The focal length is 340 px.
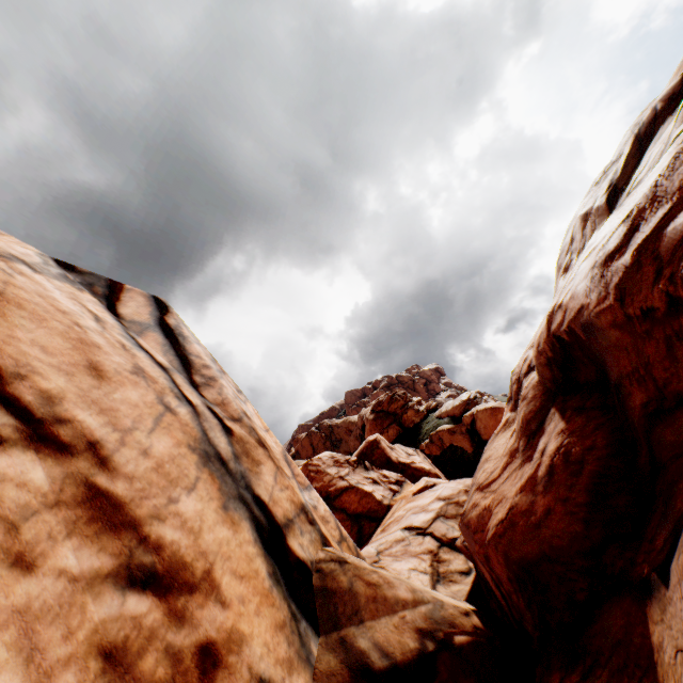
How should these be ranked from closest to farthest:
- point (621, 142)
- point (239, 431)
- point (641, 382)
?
point (641, 382) → point (239, 431) → point (621, 142)

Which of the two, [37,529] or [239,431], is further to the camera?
[239,431]

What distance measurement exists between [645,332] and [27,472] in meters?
8.20

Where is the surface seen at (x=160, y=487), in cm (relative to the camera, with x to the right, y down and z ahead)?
(-300, 242, 566)

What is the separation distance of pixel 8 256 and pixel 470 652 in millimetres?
11367

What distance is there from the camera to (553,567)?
19.8 ft

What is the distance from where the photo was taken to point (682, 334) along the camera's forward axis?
13.9 feet

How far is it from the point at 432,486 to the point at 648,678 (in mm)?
16051

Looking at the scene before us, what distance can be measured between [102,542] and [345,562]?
565 centimetres

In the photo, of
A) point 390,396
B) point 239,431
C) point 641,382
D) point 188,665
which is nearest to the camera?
point 188,665

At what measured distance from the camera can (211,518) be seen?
20.4ft

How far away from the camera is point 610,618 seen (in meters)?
4.86

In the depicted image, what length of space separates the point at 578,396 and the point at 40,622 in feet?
29.0

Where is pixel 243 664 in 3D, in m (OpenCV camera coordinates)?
(-1.43, 4.73, 5.00)

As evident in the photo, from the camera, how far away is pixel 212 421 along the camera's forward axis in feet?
26.9

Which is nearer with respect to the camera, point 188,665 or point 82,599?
point 82,599

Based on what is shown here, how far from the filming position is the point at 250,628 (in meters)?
5.48

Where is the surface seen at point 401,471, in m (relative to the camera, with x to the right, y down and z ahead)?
(4.60, 9.88, 26.03)

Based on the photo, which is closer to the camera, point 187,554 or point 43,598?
point 43,598

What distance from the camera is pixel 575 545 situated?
18.9ft

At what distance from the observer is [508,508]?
7254mm

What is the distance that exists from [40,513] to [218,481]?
3.34 m

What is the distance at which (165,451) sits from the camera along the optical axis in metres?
6.26
